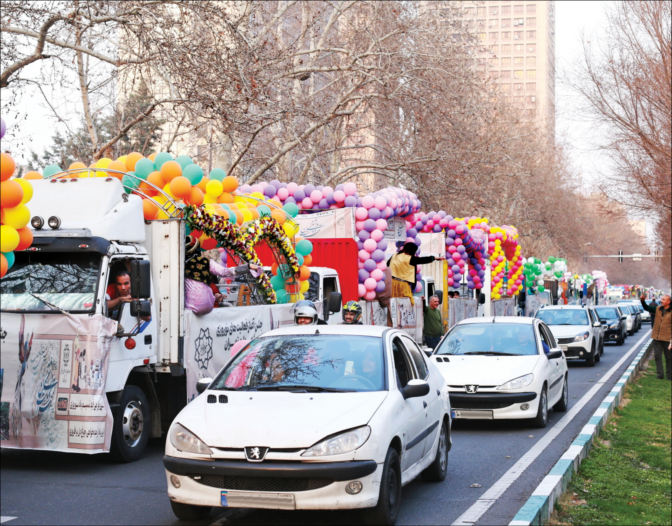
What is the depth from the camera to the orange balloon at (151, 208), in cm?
1005.5
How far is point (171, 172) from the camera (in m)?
10.617
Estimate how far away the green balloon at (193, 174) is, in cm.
1083.6
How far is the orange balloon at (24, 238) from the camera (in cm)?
637.1
